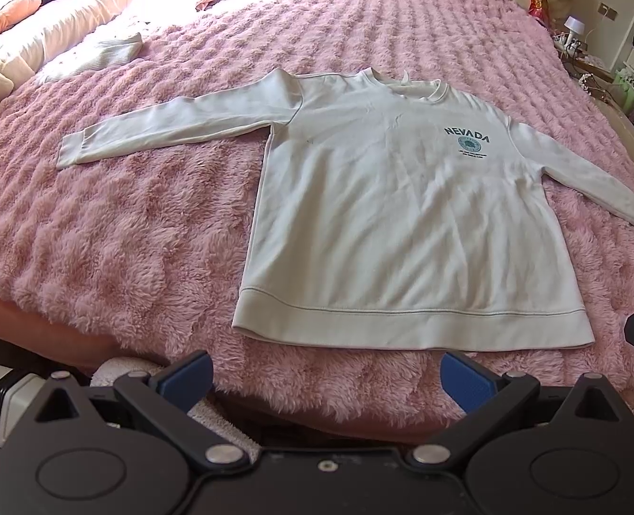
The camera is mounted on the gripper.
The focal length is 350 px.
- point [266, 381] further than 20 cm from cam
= yes
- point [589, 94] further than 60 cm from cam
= yes
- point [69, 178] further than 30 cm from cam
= yes
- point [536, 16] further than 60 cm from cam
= yes
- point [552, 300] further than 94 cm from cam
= no
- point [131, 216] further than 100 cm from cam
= no
